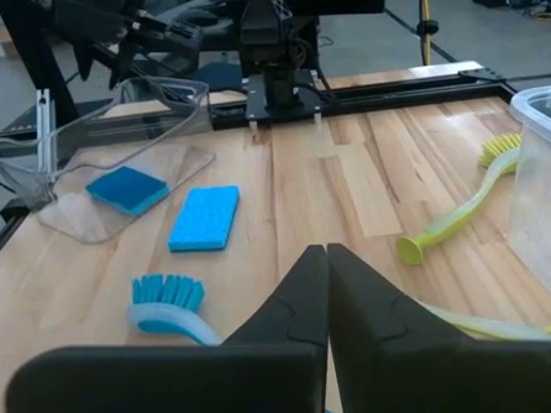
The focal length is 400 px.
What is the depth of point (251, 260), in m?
0.416
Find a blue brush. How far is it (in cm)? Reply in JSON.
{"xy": [166, 297], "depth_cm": 34.9}
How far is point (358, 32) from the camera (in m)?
4.022
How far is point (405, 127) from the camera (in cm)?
61.5
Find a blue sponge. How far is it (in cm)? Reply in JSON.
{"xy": [201, 228], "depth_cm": 44.6}
